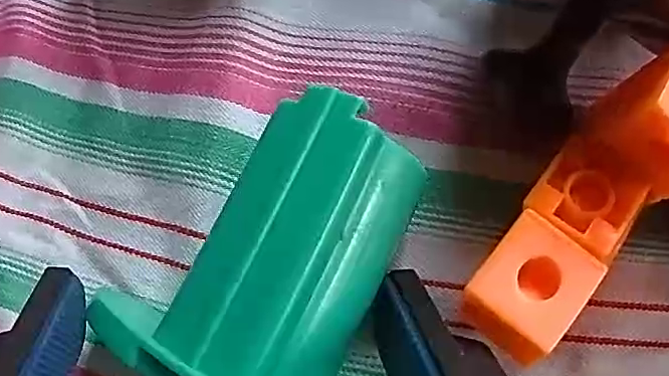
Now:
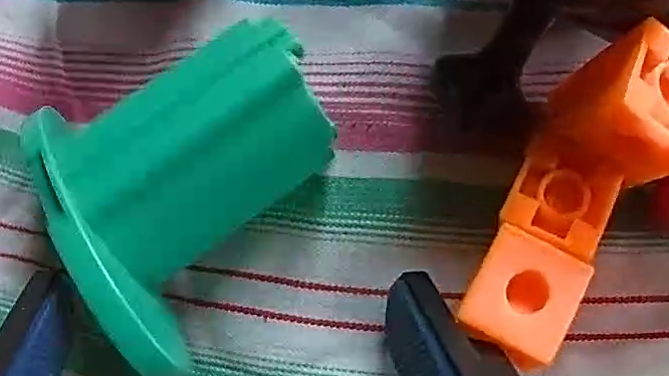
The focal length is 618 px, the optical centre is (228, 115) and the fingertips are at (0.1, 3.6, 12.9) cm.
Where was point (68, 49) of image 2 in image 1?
[101, 6]
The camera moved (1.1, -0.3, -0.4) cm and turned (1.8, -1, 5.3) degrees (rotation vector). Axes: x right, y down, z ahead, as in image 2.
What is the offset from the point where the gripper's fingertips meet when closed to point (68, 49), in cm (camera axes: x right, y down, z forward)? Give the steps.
In image 1: (101, 6)
Lens distortion: small
Without the rotation = (101, 6) rotated by (-1.8, 1, -5.3) degrees = (104, 38)
Parallax in x = 104 - 68 = 36 px
Pixels from centre = 104 - 228 = -124 px
Depth = (focal length * move right - pixels from centre * move ahead) / parallax = (618 * 1.1 - (-124) * (-0.4)) / 36 = (679.8 - 49.6) / 36 = 630.2 / 36 = 17.5 cm
Right of the camera ≈ -4.7 cm
Down from the camera ≈ -1.9 cm
From the fingertips = (right, down, depth) - fingertips = (-4.7, -1.9, 17.5) - (0.1, 3.6, 12.9) = (-4.8, -5.5, 4.6) cm
Between the fingers? no
